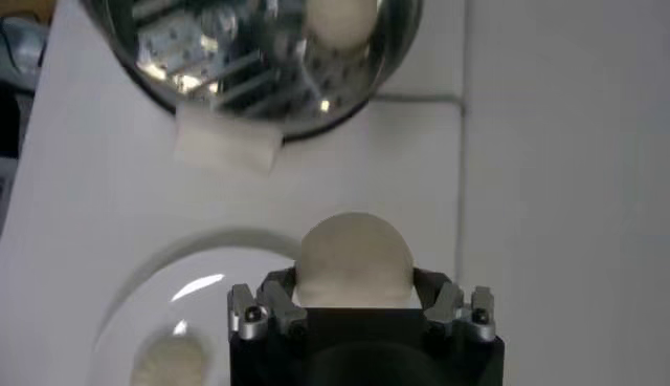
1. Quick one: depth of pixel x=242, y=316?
14.6 cm
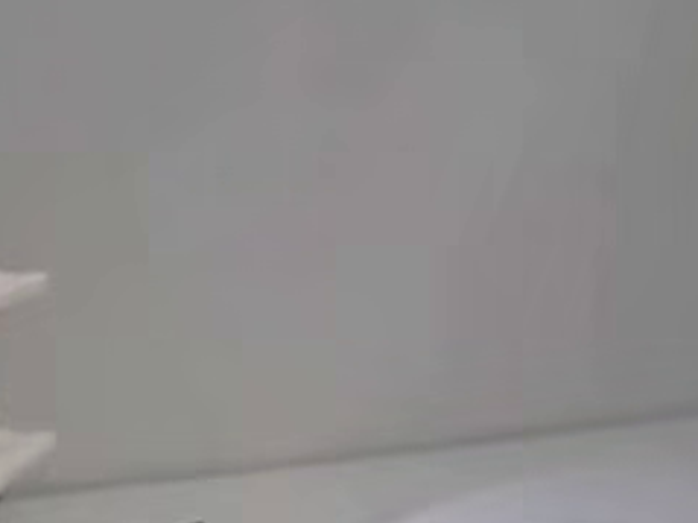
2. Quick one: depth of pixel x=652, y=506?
49.2 cm
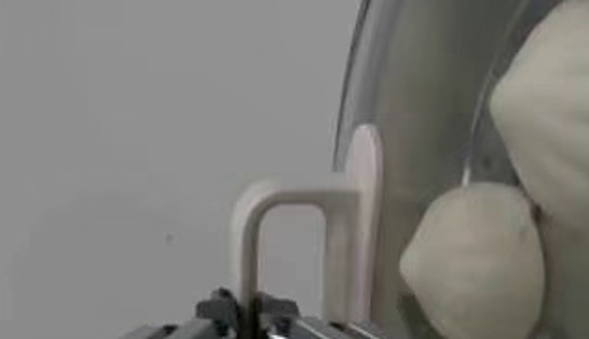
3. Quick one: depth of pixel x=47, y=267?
51.7 cm
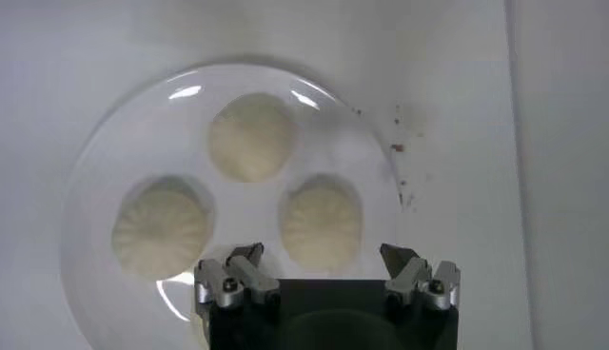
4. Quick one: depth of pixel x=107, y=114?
29.7 cm
